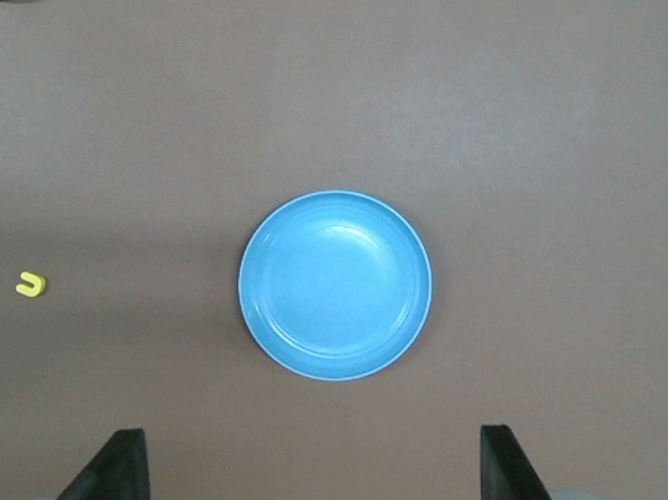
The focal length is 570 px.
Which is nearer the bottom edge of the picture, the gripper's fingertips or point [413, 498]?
Point [413, 498].
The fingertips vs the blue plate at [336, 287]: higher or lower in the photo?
Lower.
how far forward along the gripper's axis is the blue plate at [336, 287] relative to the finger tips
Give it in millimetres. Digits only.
430
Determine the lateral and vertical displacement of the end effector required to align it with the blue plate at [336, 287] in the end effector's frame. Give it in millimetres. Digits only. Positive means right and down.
-2, 52
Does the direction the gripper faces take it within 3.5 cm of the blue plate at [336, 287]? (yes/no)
No.
